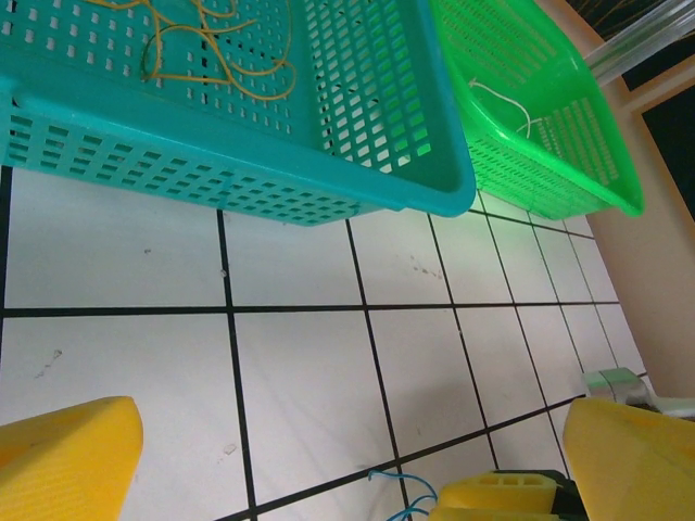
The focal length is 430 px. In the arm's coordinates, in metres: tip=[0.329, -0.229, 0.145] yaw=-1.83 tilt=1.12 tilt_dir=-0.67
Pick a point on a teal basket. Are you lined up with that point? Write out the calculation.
Teal basket: pixel (365, 136)
Spot straight below the gripper: (154, 457)
Offset right in the picture ≈ 0.085 m
Offset up in the picture ≈ 0.207 m
Picture right, in the arm's axes = (cos(yaw), sin(yaw)) = (cos(-1.83), sin(-1.83)) = (-0.256, -0.967)
Picture up, in the arm's axes = (-sin(yaw), cos(yaw)) = (0.967, -0.256)
Move = offset right · picture right + offset up · picture up = 0.085 · (-0.256, -0.967) + 0.207 · (0.967, -0.256) = (0.178, -0.135) m
Target = tip + move = (0.329, -0.229) + (0.178, -0.135) = (0.507, -0.364) m
Distance to move = √(0.178² + (-0.135)²) = 0.223 m
Lined up (within 0.02 m)? 0.223 ≥ 0.02, so no
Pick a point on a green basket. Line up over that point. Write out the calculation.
Green basket: pixel (572, 168)
Spot straight below the gripper: (154, 457)
Offset right in the picture ≈ 0.270 m
Offset up in the picture ≈ 0.236 m
Picture right, in the arm's axes = (cos(yaw), sin(yaw)) = (cos(-1.83), sin(-1.83)) = (-0.256, -0.967)
Picture up, in the arm's axes = (-sin(yaw), cos(yaw)) = (0.967, -0.256)
Move = offset right · picture right + offset up · picture up = 0.270 · (-0.256, -0.967) + 0.236 · (0.967, -0.256) = (0.159, -0.322) m
Target = tip + move = (0.329, -0.229) + (0.159, -0.322) = (0.488, -0.551) m
Distance to move = √(0.159² + (-0.322)²) = 0.359 m
Lined up already (within 0.02 m)? 0.359 ≥ 0.02, so no
